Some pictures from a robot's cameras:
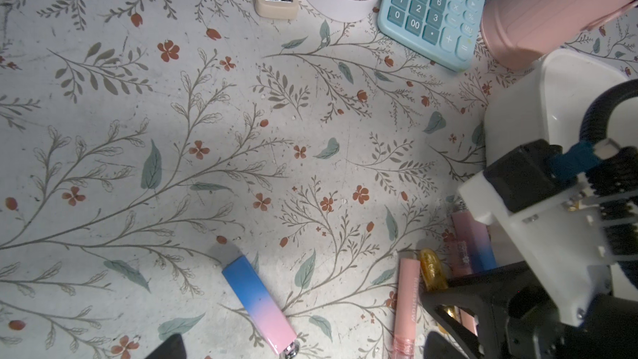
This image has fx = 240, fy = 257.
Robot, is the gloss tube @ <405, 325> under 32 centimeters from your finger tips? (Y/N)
Y
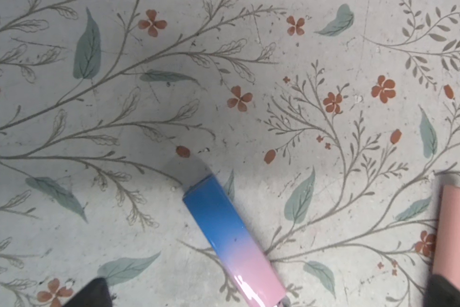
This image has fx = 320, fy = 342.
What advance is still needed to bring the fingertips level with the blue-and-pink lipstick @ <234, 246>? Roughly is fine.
5 centimeters
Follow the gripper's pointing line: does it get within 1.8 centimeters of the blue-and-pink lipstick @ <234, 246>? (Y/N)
N
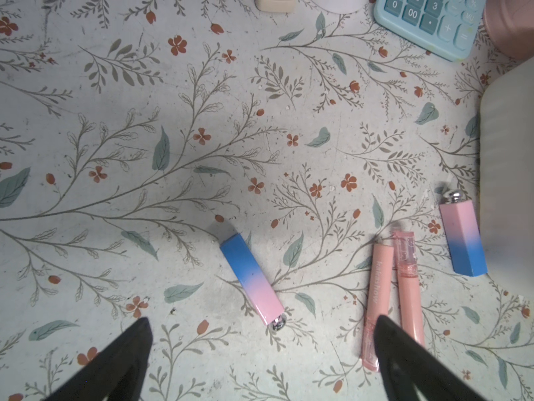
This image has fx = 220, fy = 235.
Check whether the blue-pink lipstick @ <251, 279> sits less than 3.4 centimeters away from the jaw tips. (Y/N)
N
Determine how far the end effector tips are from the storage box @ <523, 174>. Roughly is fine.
27 centimeters
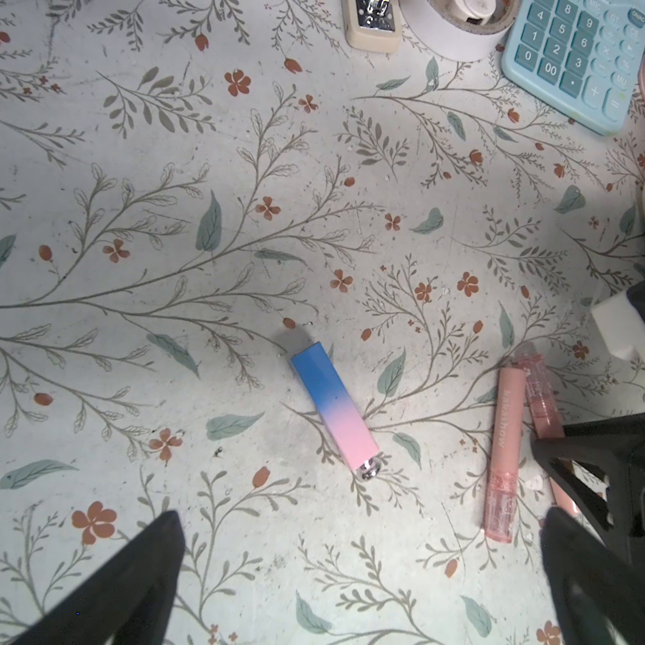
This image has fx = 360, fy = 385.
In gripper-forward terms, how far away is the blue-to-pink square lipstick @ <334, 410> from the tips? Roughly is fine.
10 centimeters
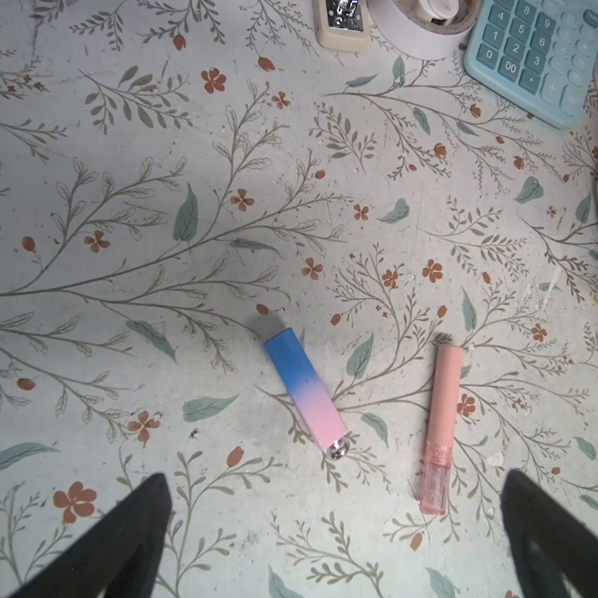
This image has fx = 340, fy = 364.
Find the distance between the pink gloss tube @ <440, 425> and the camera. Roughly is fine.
23 centimeters
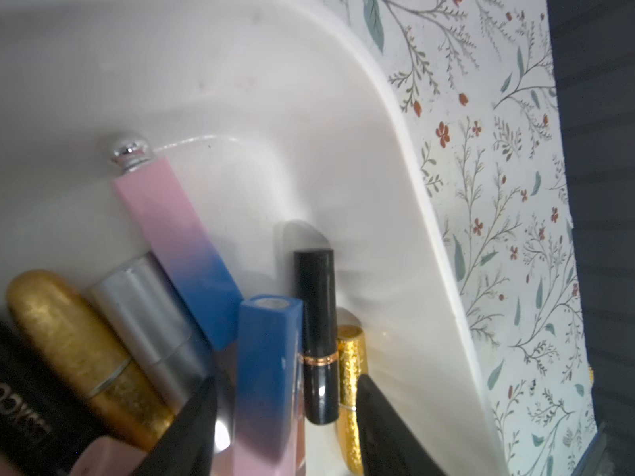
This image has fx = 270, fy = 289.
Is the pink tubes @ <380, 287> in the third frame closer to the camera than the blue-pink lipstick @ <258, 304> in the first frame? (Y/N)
N
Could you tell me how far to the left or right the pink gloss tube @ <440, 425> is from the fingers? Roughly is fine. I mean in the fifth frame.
7 centimeters to the right
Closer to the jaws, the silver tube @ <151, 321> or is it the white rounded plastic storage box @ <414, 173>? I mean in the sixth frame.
the silver tube
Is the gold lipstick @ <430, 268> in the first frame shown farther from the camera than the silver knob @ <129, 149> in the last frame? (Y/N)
Y
